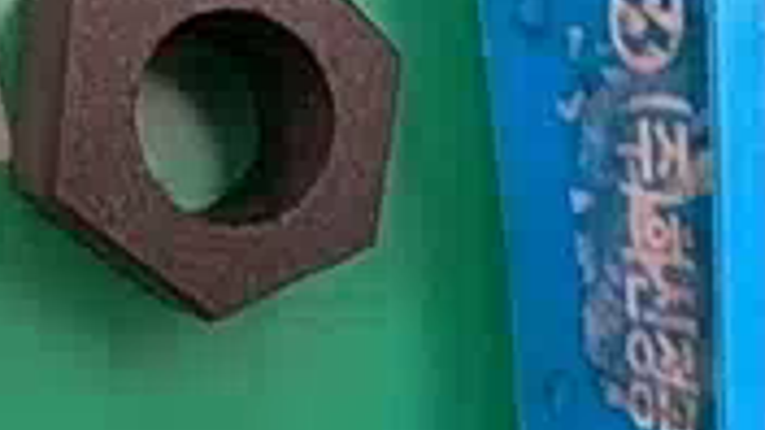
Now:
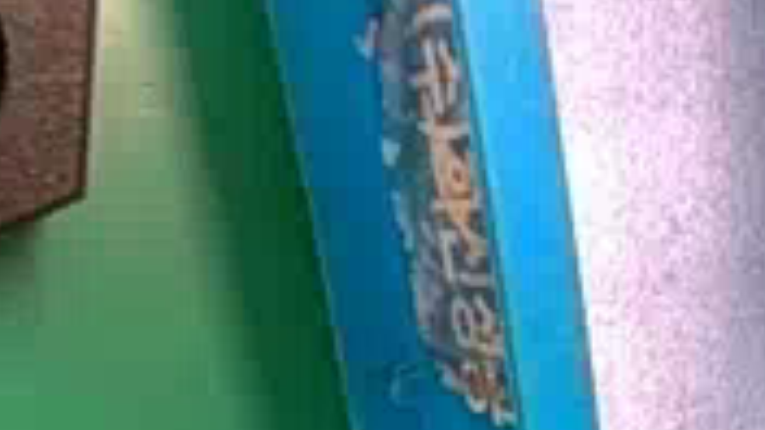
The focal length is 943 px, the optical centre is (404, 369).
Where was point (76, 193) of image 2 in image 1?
[370, 240]
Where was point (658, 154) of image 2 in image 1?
out of view
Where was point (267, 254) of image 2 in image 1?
[456, 277]
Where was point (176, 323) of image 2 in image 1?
[381, 335]
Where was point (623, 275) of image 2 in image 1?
hidden
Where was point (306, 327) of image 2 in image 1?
[480, 341]
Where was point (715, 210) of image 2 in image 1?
out of view
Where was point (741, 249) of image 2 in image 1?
out of view
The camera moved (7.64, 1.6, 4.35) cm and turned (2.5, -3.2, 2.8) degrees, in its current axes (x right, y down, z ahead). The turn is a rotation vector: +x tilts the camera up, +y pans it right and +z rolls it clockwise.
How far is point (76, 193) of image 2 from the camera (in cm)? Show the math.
Match in image 1: (370, 240)
Lens distortion: small
With the camera's turn undone = (370, 240) rotated by (-2.5, 3.2, -2.8) degrees = (417, 282)
Disparity in x = 417 - 76 = 341 px
Pixels from centre = 417 - 404 = 13 px
Depth = (focal length * move right - pixels from centre * move ahead) / disparity = (943 * 7.64 - 13 * 4.35) / 341 = (7204.52 - 56.55) / 341 = 7147.97 / 341 = 21.0 cm
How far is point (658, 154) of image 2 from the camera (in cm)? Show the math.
Match in image 1: out of view, so can't triangulate
Depth ~ 33.2 cm
